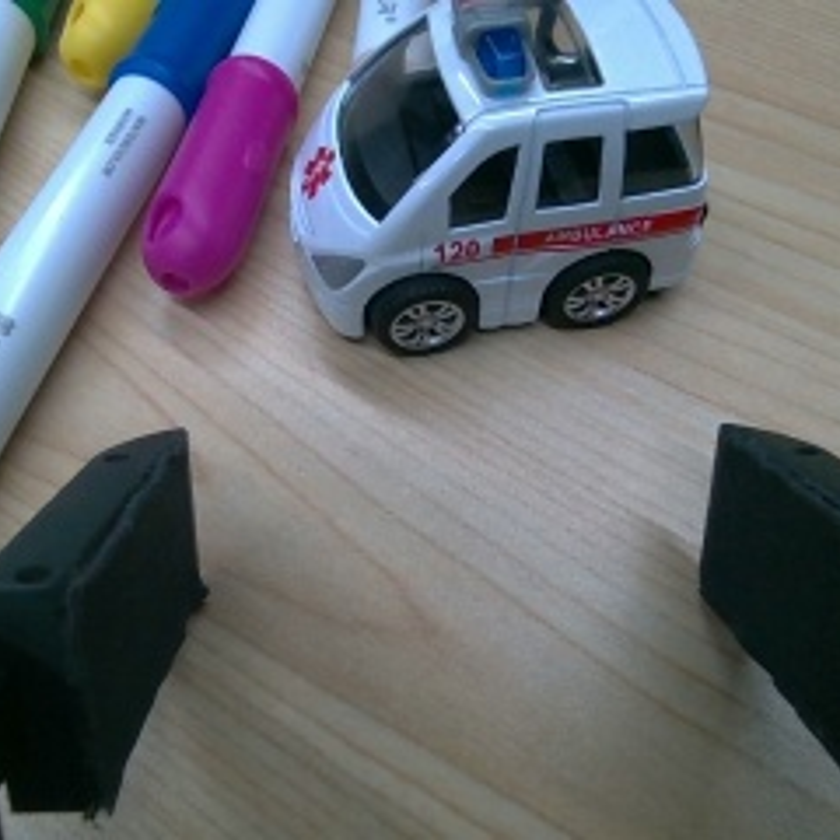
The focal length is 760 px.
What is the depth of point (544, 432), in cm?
11.7
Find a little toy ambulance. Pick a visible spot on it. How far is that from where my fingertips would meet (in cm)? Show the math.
Where the fingertips would meet: pixel (447, 465), depth ≈ 11.2 cm
Little toy ambulance: pixel (498, 180), depth ≈ 10.3 cm
Forward = object depth − fingertip depth = 10.3 − 11.2 = -0.9 cm
Right of the fingertips ≈ 0.6 cm
Down from the fingertips ≈ -3.9 cm
Distance = √(forward² + right² + down²) = √((-0.9)² + 0.6² + (-3.9)²) = 4.0 cm
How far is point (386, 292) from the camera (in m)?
0.11
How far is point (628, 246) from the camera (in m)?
0.11
